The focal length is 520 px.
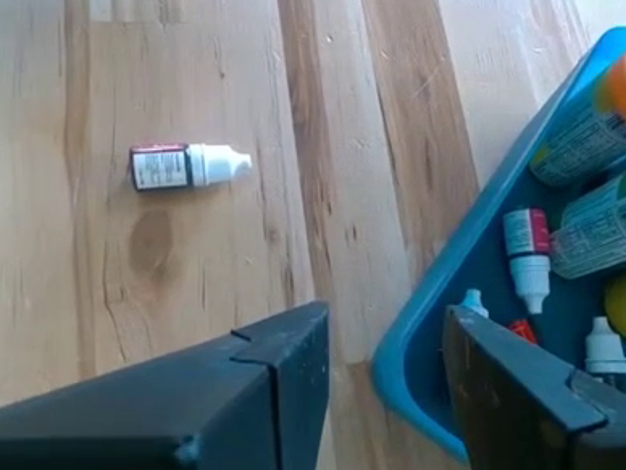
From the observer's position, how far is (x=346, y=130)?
9.88 inches

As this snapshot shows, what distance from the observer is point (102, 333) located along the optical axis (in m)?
0.209

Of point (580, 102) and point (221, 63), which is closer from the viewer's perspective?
point (580, 102)

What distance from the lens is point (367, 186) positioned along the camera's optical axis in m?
0.245

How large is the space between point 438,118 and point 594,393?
0.698ft

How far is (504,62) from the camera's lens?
278 mm

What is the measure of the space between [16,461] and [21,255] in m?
0.200

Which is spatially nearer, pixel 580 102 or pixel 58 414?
pixel 58 414

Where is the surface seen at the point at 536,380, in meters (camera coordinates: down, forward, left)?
(0.020, 0.069, -0.030)

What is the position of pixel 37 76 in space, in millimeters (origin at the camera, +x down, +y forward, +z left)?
(-69, 234, 119)

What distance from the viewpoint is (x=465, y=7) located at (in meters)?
0.284

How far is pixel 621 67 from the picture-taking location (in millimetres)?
193

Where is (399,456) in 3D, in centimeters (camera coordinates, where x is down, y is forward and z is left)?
(9.1, 21.4, -3.6)

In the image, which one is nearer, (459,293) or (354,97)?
(459,293)

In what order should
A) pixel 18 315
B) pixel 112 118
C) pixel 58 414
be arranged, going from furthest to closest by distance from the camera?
pixel 112 118 > pixel 18 315 > pixel 58 414

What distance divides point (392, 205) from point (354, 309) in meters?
0.053

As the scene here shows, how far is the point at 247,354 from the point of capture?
0.240 ft

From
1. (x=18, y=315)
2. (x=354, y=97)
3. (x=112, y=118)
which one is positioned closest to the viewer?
(x=18, y=315)

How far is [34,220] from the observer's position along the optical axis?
0.217 metres

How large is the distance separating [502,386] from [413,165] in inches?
7.38

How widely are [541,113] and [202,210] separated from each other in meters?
0.156

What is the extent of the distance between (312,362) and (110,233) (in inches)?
6.33

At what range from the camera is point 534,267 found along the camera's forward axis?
225 mm
